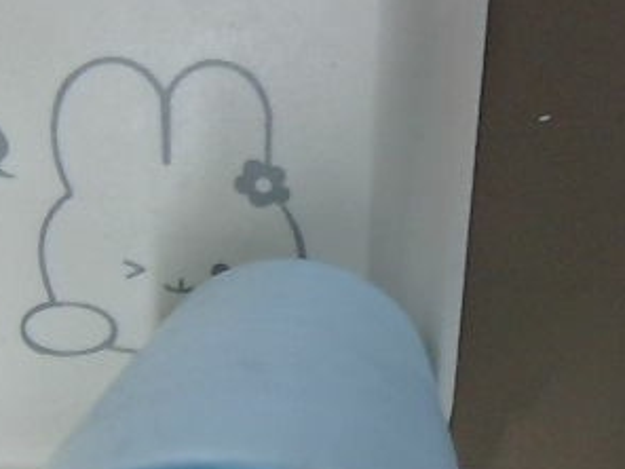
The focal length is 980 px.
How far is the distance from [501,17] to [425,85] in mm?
19

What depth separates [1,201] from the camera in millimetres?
200

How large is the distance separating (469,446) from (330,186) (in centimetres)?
6.8

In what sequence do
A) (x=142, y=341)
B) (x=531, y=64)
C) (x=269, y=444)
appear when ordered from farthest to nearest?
(x=142, y=341)
(x=531, y=64)
(x=269, y=444)

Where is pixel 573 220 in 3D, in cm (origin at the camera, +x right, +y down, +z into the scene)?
(5.4, -0.3, 19.8)

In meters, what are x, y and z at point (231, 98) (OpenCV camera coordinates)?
(-0.015, -0.026, 0.192)

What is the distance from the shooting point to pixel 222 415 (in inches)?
5.22

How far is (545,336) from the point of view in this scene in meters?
0.207

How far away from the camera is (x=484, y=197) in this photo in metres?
0.197

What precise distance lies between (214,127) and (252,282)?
31 millimetres

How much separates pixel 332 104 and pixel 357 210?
2.2 cm

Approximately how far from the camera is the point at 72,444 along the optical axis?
0.462ft

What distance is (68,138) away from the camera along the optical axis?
195mm

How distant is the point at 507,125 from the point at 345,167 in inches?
1.32

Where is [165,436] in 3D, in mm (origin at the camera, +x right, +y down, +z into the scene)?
(-19, 26, 129)

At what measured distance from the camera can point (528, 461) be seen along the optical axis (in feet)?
0.714

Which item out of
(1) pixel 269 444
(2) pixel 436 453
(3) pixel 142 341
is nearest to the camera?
(1) pixel 269 444

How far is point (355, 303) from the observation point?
185 mm

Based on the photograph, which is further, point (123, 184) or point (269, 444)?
point (123, 184)

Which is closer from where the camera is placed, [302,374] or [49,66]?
[302,374]

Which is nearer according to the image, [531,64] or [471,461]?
[531,64]

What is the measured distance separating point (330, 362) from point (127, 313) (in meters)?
0.069

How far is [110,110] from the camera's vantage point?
0.193 metres
